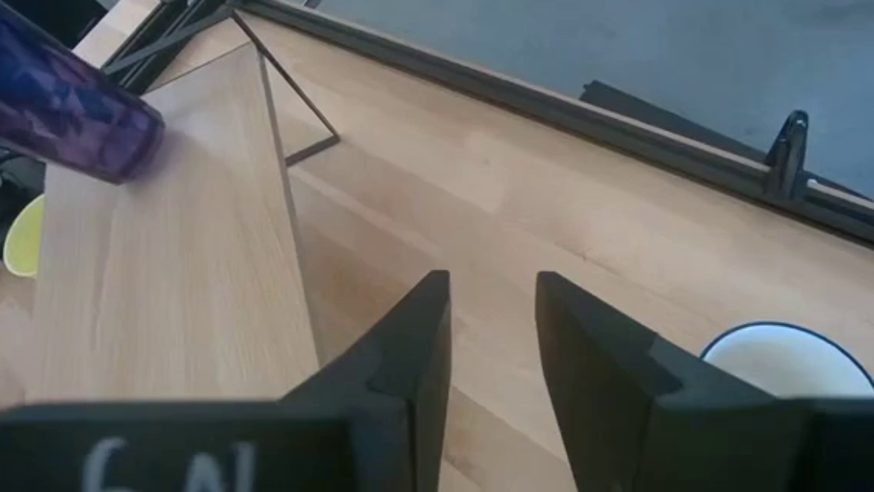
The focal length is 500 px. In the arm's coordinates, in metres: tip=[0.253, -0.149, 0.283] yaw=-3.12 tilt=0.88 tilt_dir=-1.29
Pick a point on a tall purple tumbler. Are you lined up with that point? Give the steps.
Tall purple tumbler: pixel (47, 108)
Spot straight below the gripper: (591, 420)
Offset right in the picture ≈ -0.287 m
Offset up in the picture ≈ 0.160 m
Picture right, in the arm's axes = (cos(yaw), sin(yaw)) = (cos(-3.12), sin(-3.12)) = (-1.000, -0.022)
Picture up, in the arm's axes = (-sin(yaw), cos(yaw)) = (0.022, -1.000)
Move = offset right · picture right + offset up · picture up = -0.287 · (-1.000, -0.022) + 0.160 · (0.022, -1.000) = (0.291, -0.154) m
Goal = tip + move = (0.253, -0.149) + (0.291, -0.154) = (0.544, -0.303) m
Length of the move = √(0.291² + (-0.154)²) = 0.329 m
Lined up (within 0.02 m)? 0.329 ≥ 0.02, so no
